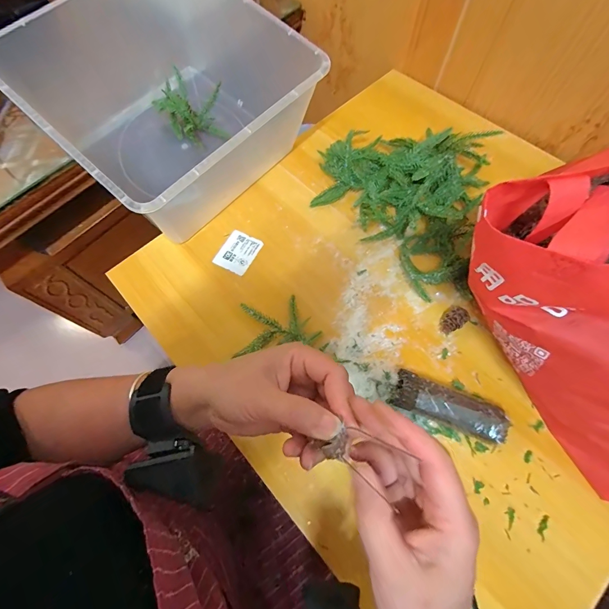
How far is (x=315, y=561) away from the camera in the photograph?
36.1 centimetres

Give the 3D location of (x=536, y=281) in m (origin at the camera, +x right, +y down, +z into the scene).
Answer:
(0.156, -0.017, 0.232)

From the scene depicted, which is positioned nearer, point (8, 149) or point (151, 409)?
point (151, 409)

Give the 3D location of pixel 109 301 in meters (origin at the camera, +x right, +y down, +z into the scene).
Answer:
(-0.478, -0.009, 0.767)

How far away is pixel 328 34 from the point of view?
63.5 cm

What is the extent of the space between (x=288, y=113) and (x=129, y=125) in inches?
10.29

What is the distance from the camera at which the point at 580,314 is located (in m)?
0.262

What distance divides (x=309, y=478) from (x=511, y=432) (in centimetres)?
21.6

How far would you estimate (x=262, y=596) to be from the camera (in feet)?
1.128

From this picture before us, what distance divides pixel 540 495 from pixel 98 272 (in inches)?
31.66

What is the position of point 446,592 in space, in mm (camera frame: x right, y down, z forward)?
(69, 142, 172)

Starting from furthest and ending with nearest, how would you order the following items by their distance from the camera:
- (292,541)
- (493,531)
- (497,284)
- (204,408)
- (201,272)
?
(201,272) → (292,541) → (493,531) → (497,284) → (204,408)

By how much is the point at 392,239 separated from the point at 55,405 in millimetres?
413

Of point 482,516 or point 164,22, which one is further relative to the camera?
point 164,22

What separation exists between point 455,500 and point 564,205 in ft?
0.654

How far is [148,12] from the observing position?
17.91 inches

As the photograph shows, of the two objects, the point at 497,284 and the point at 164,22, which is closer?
the point at 497,284

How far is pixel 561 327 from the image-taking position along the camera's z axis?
0.272 meters

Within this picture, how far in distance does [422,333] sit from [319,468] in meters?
0.191

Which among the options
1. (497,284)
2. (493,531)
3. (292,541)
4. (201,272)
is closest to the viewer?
(497,284)

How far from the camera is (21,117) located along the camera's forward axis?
1.713ft

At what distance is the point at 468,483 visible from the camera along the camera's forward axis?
0.345 meters

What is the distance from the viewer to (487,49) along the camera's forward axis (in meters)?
0.485
